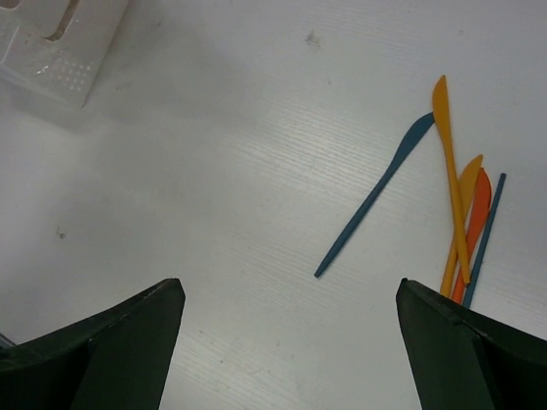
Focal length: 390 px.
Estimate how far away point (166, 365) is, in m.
0.132
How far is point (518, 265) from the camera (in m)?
0.311
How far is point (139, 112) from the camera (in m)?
0.441
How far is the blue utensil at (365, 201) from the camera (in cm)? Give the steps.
True span: about 18.1 cm
Edges: (314, 273), (431, 111)
Apparent span = sqrt((431 - 314)^2 + (273 - 111)^2) = 200 px
Distance = focal length * true span / apparent span = 390 * 18.1 / 200 = 35.3 cm
